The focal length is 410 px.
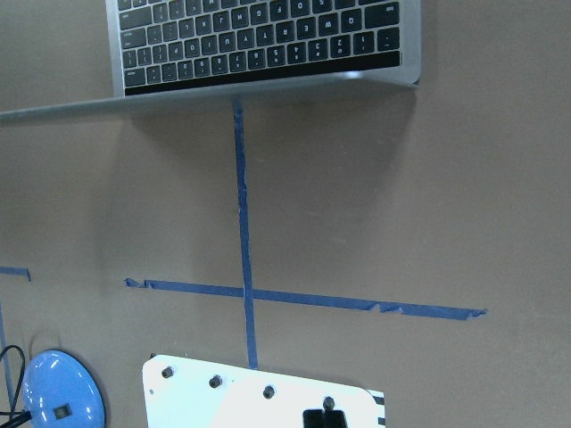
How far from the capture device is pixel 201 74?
38.5cm

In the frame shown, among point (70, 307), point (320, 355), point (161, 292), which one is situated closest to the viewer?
point (320, 355)

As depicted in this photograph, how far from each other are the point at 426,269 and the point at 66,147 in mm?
415

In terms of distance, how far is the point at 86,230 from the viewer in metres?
0.48

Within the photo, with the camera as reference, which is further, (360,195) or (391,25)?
(360,195)

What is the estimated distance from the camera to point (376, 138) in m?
0.34

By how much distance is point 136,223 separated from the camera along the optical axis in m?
0.45

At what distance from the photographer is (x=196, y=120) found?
0.41m

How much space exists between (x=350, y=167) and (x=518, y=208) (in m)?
0.13

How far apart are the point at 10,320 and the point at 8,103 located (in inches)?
11.52

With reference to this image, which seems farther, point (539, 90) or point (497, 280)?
point (497, 280)

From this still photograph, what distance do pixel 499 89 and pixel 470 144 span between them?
4.3cm

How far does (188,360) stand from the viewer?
17.65 inches

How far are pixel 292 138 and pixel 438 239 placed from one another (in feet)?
0.50

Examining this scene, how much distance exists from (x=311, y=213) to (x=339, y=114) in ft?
0.29

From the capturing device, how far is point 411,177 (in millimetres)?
334

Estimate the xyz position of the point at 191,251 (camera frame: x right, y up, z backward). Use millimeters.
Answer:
(-99, -40, -430)

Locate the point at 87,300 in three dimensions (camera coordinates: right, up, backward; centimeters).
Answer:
(-24.2, -10.7, -50.1)

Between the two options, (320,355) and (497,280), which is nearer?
(497,280)

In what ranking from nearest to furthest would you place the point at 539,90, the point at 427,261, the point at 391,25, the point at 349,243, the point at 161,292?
the point at 539,90 < the point at 391,25 < the point at 427,261 < the point at 349,243 < the point at 161,292

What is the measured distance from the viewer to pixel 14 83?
49.8 centimetres

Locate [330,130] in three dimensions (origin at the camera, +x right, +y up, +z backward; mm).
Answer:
(38, 71, -355)

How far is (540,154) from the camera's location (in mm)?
297
